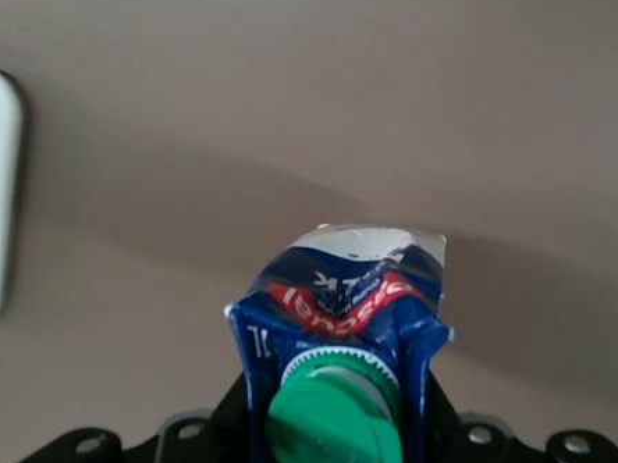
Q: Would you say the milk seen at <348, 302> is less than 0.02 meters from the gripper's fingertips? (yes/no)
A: No.
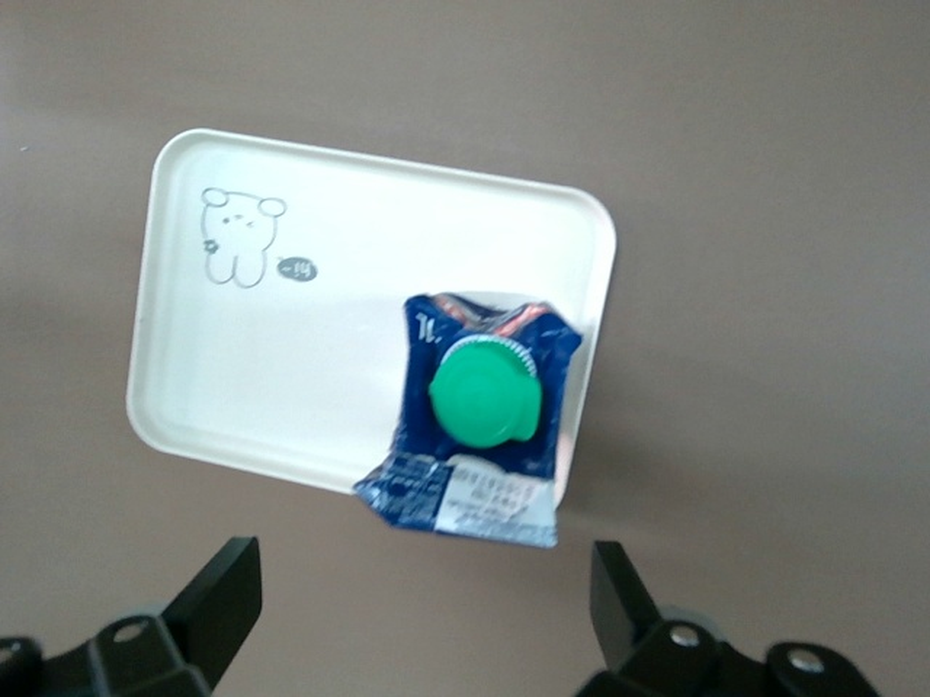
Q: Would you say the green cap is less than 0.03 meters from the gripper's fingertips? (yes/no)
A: No.
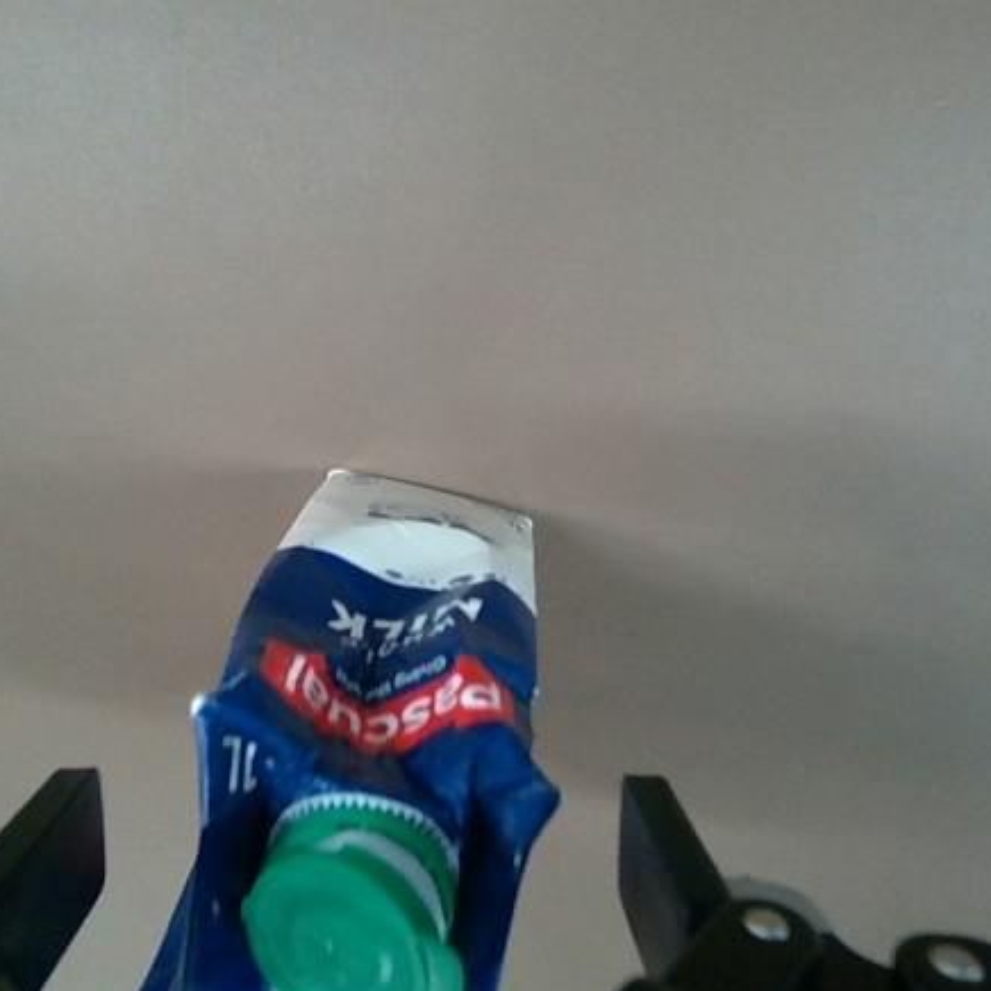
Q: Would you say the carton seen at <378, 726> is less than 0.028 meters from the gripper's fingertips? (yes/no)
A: Yes.
